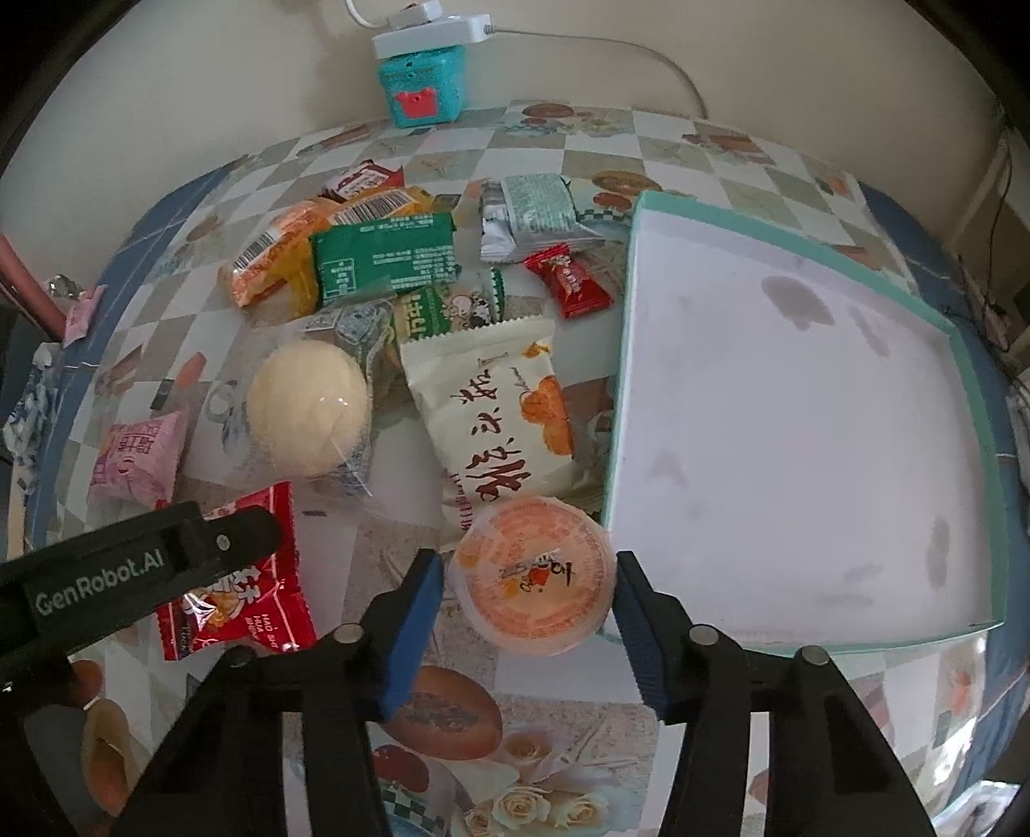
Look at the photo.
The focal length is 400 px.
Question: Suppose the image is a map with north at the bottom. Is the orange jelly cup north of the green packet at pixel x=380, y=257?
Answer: yes

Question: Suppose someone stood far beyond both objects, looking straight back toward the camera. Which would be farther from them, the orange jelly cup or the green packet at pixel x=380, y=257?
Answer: the orange jelly cup

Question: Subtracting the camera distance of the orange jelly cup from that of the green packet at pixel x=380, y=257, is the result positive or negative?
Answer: positive

